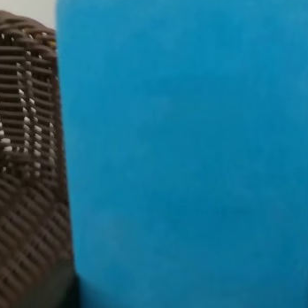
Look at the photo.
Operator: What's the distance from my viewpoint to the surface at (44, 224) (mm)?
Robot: 354mm.
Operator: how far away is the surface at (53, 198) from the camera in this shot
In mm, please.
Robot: 365mm.
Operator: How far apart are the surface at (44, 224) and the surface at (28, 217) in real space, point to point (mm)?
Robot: 12mm.
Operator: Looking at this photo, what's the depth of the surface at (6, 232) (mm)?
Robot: 350mm.
